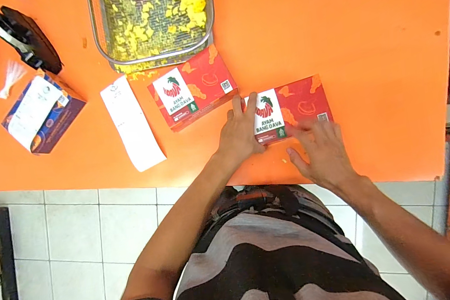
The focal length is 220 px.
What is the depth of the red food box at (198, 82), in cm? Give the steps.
Edges: (159, 109), (227, 67)
Actual span ≈ 18.6 cm
Span in the image = sqrt((227 - 159)^2 + (109 - 67)^2) = 80 px
Distance = focal length * actual span / span in the image = 220 * 18.6 / 80 = 51.2 cm
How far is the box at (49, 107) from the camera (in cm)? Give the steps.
Edges: (64, 82), (19, 143)
Actual span ≈ 19.2 cm
Span in the image = sqrt((64 - 19)^2 + (143 - 82)^2) = 76 px
Distance = focal length * actual span / span in the image = 220 * 19.2 / 76 = 55.6 cm
